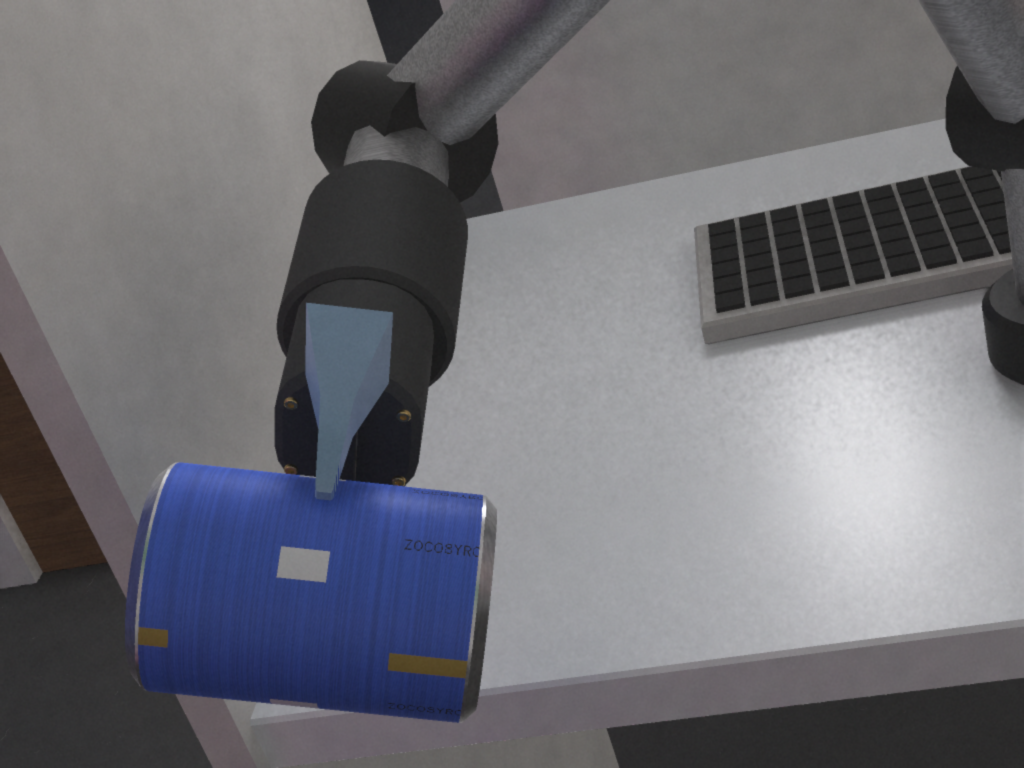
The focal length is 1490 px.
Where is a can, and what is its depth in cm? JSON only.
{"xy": [311, 593], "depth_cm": 45.0}
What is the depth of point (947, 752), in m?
1.408
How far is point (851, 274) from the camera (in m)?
0.816
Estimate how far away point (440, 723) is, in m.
0.637
